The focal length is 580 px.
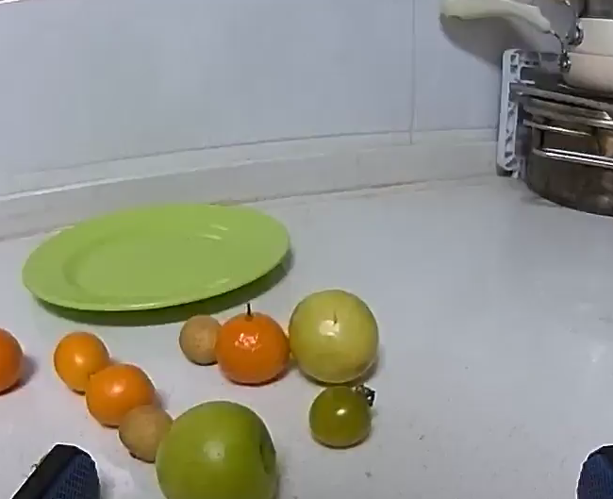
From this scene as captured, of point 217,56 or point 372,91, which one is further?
point 372,91

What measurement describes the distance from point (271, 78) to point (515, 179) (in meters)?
0.35

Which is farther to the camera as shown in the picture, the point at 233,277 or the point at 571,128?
the point at 571,128

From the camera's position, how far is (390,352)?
1.132 feet

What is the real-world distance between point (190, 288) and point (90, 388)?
0.489 feet

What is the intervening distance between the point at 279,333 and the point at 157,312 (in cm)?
12.8

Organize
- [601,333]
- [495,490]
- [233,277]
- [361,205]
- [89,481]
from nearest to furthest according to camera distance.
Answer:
[89,481], [495,490], [601,333], [233,277], [361,205]

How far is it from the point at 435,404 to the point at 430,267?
18.8 cm

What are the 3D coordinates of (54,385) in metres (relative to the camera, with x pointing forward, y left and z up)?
(0.315, 0.150, -0.079)

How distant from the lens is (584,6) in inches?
22.83

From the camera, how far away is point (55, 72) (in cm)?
53.8

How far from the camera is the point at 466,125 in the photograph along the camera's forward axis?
2.376ft

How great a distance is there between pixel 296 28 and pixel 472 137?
0.893ft

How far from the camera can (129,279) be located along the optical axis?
1.467ft

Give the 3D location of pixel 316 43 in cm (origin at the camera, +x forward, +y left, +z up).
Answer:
(62.3, -0.9, 23.0)

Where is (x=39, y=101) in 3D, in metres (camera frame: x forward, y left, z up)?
(0.543, 0.277, 0.154)

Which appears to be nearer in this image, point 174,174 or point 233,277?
point 233,277

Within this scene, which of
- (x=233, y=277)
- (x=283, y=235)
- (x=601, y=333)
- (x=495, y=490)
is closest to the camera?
(x=495, y=490)

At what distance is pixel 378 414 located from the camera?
0.29 meters

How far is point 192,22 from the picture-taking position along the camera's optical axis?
57.0 cm

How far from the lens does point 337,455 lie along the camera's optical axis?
25.9cm

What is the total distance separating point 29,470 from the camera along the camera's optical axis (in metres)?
0.25

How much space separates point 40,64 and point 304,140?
0.31m
